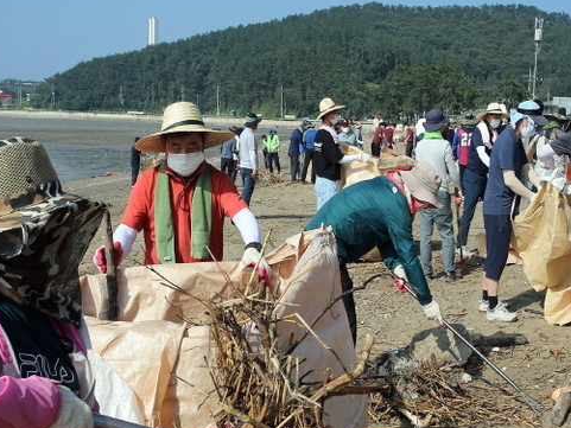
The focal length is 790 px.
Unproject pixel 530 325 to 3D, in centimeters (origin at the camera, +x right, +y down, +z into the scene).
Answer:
(213, 97, 675)

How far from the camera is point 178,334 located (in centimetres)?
265

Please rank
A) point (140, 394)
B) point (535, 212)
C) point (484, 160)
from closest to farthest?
point (140, 394) → point (535, 212) → point (484, 160)

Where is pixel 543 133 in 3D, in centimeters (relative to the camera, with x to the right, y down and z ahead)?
(273, -85, 833)

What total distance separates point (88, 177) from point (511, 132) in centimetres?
2073

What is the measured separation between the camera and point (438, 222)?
807 cm

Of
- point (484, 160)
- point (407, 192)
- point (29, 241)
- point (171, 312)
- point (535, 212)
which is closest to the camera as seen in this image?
point (29, 241)

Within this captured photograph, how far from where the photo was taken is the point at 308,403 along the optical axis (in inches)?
91.9

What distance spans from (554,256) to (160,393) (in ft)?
16.1

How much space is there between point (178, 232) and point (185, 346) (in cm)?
159

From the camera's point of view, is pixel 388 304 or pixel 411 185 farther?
pixel 388 304

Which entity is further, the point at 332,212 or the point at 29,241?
the point at 332,212

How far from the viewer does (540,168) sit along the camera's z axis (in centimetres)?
692

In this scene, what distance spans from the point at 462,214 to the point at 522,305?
2.27 meters

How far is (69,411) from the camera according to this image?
167 centimetres

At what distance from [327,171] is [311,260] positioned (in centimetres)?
635

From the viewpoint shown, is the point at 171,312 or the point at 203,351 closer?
the point at 203,351

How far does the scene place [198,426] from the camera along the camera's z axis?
259cm

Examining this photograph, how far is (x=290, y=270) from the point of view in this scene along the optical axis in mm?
3379

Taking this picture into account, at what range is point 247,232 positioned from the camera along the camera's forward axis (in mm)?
3948

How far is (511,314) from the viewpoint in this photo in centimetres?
686

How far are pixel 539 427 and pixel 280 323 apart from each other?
245cm

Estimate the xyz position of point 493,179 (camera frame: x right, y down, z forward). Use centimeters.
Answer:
(189, -31, 715)
